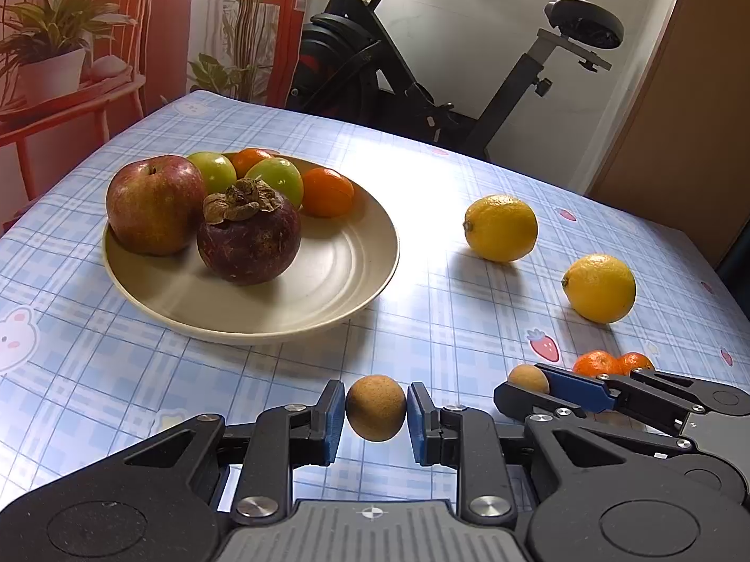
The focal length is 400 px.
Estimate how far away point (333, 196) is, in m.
0.28
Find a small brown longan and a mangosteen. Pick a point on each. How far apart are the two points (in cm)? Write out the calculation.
Small brown longan: at (375, 406), depth ≈ 13.7 cm
Mangosteen: at (248, 237), depth ≈ 19.3 cm
Gap across the image ≈ 9.4 cm
Depth gap = 19.3 - 13.7 = 5.6 cm
Total distance = sqrt(gap across the image^2 + depth gap^2) = sqrt(9.4^2 + 5.6^2) = 10.9 cm
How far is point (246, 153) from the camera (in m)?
0.28
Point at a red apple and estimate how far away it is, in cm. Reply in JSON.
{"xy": [155, 206], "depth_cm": 19.0}
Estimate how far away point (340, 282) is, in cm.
24.8
